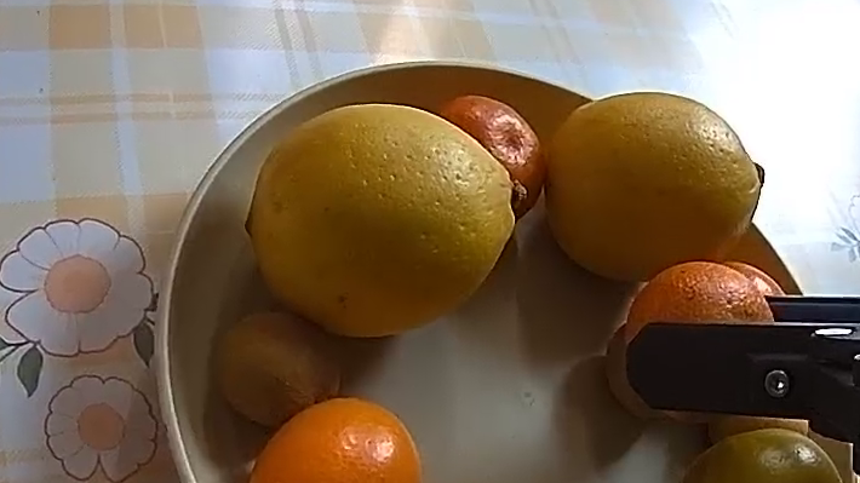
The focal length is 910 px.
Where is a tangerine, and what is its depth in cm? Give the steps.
Pixel: (348, 447)
Opposite edges: (248, 482), (419, 463)
Span in pixels = sqrt((419 - 248)^2 + (482 - 463)^2) = 172 px
Real span: about 3.6 cm
Distance = focal length * real span / span in pixels = 910 * 3.6 / 172 = 19.0 cm
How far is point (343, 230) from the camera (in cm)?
19.1
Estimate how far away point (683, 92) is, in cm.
35.2
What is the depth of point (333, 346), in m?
0.223
